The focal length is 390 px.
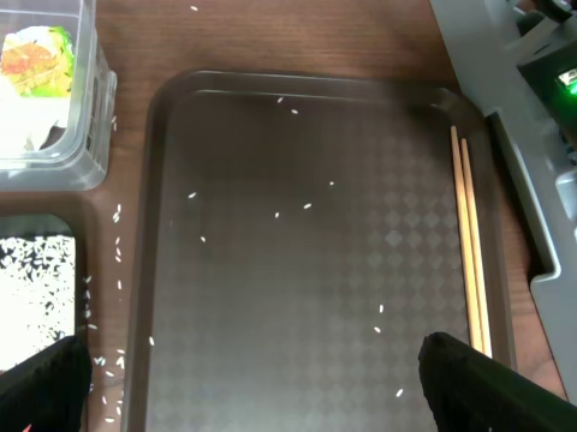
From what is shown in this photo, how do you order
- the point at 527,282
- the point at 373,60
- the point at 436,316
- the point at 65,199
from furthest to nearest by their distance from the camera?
1. the point at 373,60
2. the point at 527,282
3. the point at 436,316
4. the point at 65,199

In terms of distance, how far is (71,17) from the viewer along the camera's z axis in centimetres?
25.8

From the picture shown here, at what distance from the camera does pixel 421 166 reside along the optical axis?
0.361 meters

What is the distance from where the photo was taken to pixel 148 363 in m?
0.287

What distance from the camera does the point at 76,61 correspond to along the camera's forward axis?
0.771ft

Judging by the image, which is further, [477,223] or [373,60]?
[373,60]

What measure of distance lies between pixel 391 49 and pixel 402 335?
26.7cm

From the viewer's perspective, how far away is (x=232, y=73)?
13.60 inches

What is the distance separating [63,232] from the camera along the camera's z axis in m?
0.296

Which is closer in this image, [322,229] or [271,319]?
[271,319]

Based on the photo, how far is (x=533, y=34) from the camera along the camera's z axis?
0.313 meters

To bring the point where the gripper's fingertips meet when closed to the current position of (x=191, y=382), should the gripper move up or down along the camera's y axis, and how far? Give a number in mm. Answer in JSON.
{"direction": "down", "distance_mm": 92}

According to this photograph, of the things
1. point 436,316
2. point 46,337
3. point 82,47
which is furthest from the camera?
point 436,316

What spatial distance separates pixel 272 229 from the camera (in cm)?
32.6

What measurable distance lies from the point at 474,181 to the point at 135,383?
13.04 inches

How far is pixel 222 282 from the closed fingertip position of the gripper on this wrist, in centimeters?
22.0

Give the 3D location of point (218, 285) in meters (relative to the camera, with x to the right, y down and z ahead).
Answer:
(-0.057, 0.055, 0.308)

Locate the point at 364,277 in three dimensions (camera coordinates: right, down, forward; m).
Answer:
(0.062, 0.051, 0.329)

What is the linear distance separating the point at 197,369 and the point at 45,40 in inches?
10.28

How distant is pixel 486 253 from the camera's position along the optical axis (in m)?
0.349

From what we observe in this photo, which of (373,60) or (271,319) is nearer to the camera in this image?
(271,319)

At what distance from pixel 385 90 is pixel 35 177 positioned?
0.306 meters

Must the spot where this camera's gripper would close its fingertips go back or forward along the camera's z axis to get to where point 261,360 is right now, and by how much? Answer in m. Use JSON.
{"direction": "forward", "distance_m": 0.207}

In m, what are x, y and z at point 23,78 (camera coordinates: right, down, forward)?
(-0.196, -0.102, 0.272)

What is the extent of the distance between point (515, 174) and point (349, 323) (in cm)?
19.5

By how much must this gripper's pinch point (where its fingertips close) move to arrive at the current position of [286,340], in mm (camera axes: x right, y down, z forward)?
(7, 64, 213)

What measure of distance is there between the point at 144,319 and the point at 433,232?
0.823ft
